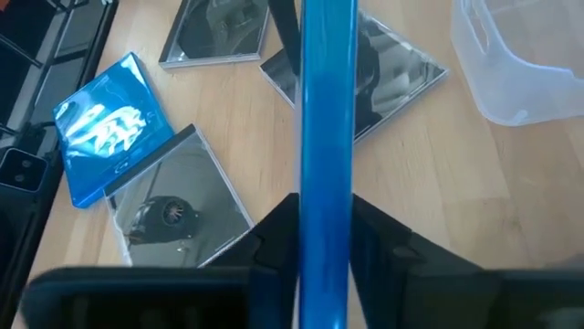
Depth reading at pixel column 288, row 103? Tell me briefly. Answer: Around 11.9 inches.
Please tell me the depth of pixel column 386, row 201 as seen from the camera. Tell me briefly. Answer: Its depth is about 9.3 inches.
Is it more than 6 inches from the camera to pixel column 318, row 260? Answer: no
